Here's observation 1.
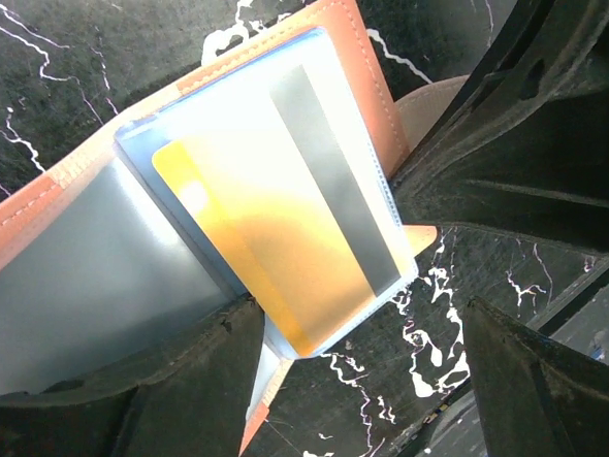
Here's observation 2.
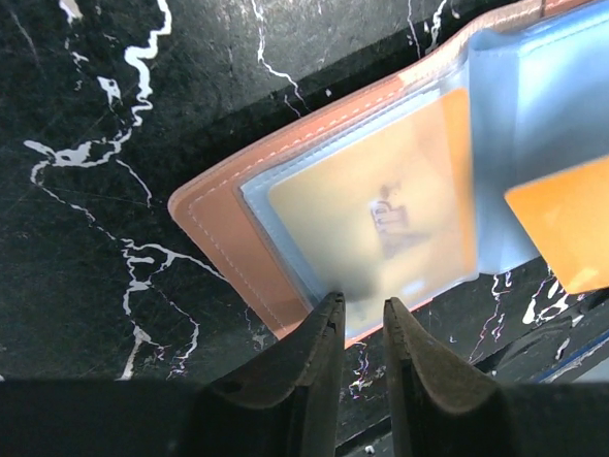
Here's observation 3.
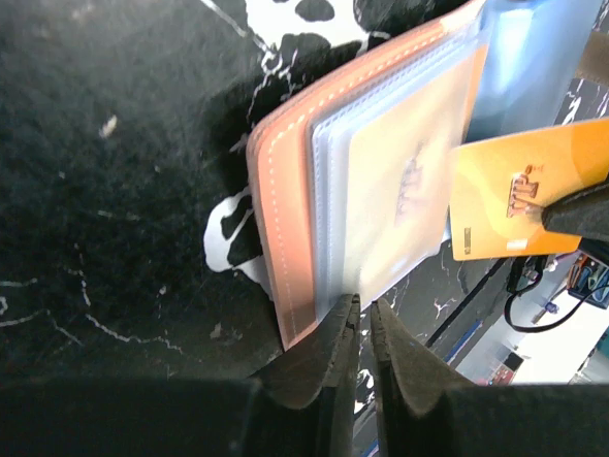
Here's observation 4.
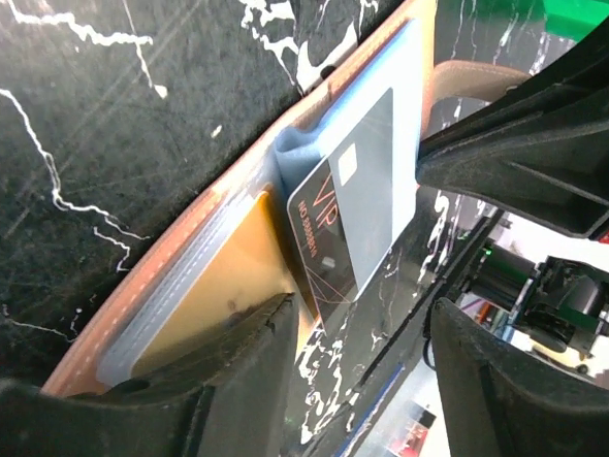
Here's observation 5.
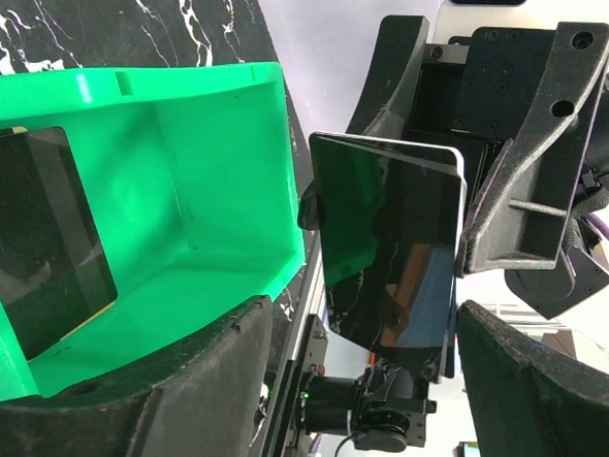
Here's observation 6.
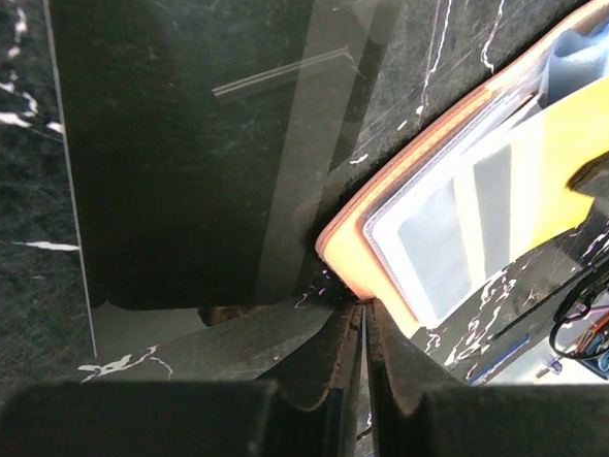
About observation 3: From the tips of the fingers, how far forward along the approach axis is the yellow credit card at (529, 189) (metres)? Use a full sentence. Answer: Moving straight along its axis, the tool tip reaches the level of the yellow credit card at (529, 189) after 0.035 m.
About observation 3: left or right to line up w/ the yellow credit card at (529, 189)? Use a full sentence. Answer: To center on the yellow credit card at (529, 189), the arm must translate right.
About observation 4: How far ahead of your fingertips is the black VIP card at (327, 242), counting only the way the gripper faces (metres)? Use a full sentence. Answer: In the gripper's forward direction, the gap from the tips to the black VIP card at (327, 242) measures 0.013 m.
